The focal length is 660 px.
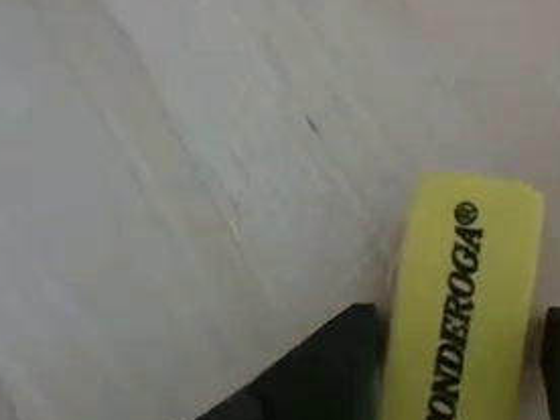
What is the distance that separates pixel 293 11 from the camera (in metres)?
0.118

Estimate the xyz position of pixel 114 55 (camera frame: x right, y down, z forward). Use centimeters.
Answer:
(-2.8, -2.7, 12.3)

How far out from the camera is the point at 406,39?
0.371 feet

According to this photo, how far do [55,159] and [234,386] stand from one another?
1.98 inches

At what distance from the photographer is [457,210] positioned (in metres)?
0.101

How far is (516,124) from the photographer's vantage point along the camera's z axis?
107mm

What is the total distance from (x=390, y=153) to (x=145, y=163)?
43 mm

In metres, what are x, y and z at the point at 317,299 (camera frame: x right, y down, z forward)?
(0.007, 0.015, 0.110)

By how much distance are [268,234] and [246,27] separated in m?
0.037

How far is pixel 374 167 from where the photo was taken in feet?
0.365

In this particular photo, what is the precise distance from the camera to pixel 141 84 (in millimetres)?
122

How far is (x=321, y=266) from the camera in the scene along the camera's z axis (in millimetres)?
111

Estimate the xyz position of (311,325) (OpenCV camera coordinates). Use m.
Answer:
(0.006, 0.019, 0.110)

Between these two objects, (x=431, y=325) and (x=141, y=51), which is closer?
(x=431, y=325)

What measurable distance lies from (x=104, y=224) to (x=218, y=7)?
43 millimetres

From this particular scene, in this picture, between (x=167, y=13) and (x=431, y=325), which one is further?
(x=167, y=13)

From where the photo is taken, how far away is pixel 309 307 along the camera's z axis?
0.110 meters

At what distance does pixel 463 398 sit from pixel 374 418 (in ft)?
0.045

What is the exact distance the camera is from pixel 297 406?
7.0cm

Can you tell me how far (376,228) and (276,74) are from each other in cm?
3.2
